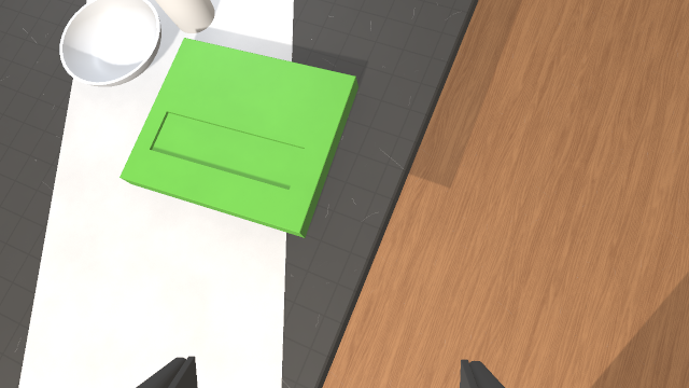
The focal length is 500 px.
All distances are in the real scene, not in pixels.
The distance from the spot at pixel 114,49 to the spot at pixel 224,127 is 0.17m.
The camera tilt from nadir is 19 deg.
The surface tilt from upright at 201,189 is 90 deg.
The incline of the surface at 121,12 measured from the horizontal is 47 deg.
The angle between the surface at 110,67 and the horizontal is 1 deg.
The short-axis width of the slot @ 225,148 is 0.04m.
